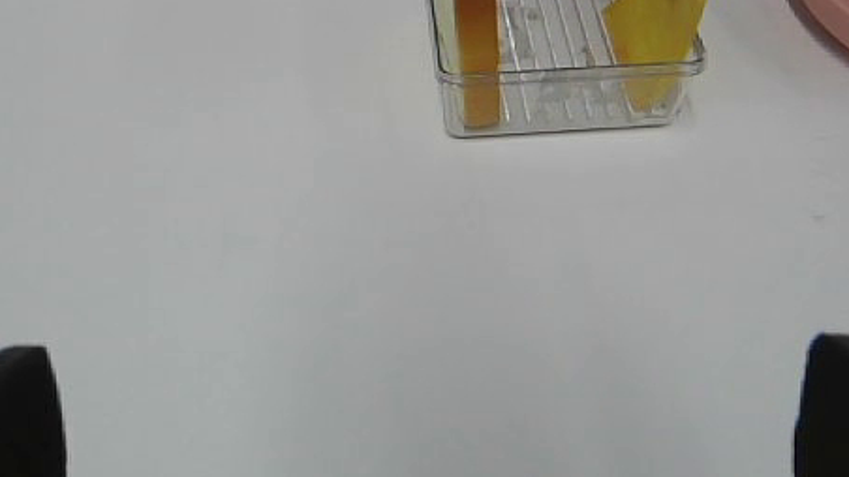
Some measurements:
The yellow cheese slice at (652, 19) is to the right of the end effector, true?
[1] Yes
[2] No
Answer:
[1]
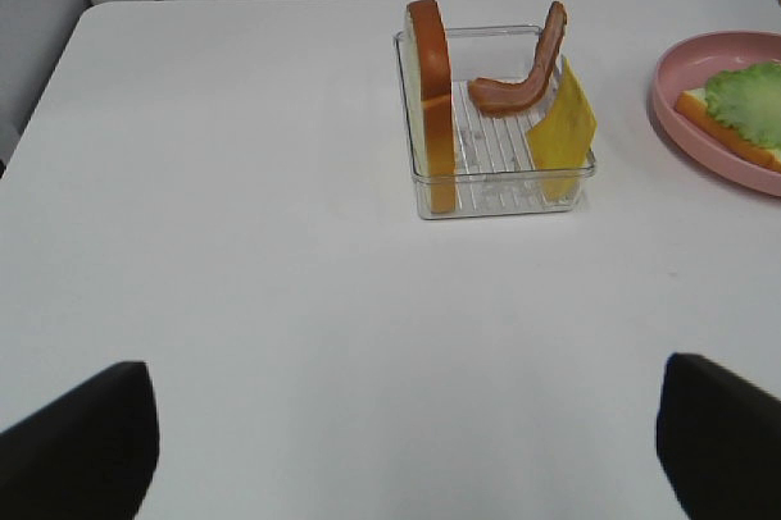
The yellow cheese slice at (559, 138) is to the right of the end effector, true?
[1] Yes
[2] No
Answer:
[1]
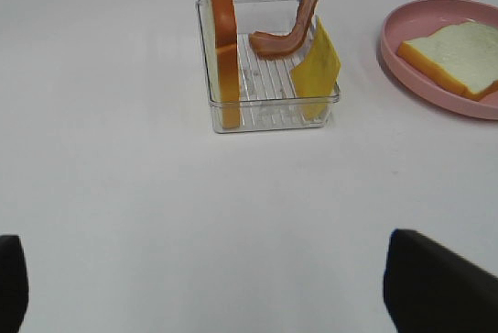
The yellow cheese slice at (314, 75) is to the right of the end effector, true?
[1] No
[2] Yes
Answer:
[2]
